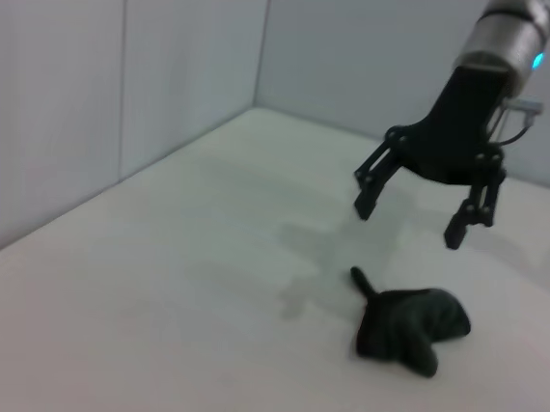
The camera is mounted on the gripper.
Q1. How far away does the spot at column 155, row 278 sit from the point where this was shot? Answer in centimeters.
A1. 54

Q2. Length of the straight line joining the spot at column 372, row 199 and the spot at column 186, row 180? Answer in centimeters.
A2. 30

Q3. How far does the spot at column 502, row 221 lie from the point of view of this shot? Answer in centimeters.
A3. 76

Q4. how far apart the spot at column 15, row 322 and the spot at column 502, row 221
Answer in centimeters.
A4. 58

